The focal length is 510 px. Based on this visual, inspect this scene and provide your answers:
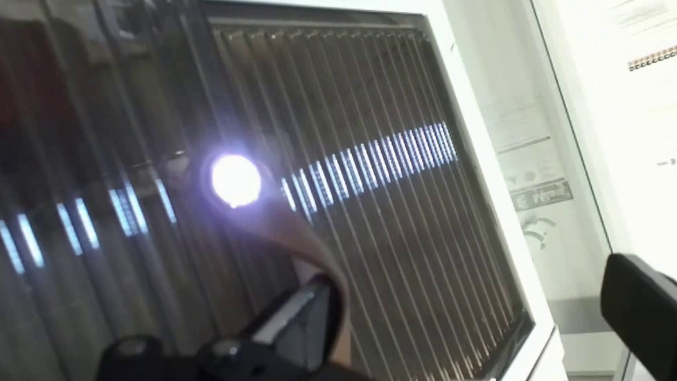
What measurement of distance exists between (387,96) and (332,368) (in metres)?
0.197

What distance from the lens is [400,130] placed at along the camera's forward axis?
0.891 feet

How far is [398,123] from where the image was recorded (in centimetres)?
27.2

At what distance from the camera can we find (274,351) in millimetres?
107

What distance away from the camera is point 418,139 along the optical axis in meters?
0.280

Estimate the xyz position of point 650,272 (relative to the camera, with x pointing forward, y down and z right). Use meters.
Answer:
(0.136, 0.023, 0.087)

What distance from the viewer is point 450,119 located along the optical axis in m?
0.301

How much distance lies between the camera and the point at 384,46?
0.274 metres

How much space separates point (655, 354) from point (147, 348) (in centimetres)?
12.4

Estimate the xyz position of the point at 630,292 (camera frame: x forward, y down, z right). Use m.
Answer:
(0.139, 0.029, 0.083)

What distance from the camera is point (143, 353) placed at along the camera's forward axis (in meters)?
0.104

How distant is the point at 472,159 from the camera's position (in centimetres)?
31.0

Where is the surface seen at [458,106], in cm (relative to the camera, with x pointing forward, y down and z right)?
(30.8, -5.1, 7.3)

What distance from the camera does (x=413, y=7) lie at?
0.296 meters
